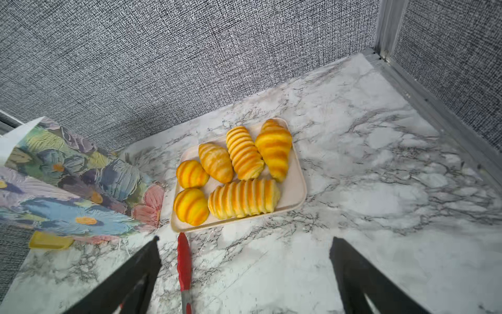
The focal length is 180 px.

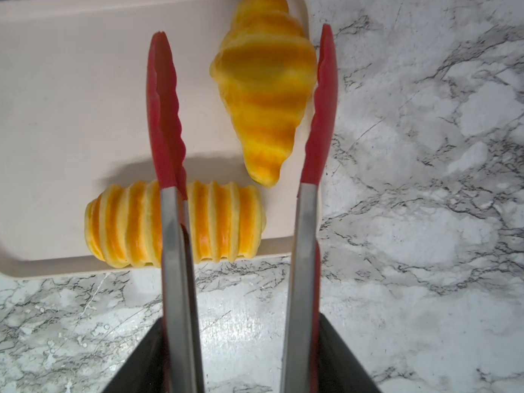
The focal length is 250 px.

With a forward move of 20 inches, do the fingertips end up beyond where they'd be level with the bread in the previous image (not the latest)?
Yes

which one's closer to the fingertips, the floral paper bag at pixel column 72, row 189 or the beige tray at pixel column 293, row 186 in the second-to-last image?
The beige tray

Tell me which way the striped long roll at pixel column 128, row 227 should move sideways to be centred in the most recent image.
Right

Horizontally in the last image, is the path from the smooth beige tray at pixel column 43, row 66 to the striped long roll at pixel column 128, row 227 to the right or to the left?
Right

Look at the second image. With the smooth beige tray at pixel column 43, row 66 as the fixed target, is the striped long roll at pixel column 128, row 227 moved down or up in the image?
Up

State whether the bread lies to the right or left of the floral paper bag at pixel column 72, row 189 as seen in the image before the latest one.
Right

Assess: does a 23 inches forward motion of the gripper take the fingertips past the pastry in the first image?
Yes

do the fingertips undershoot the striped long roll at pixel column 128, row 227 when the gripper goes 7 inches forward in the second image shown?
No

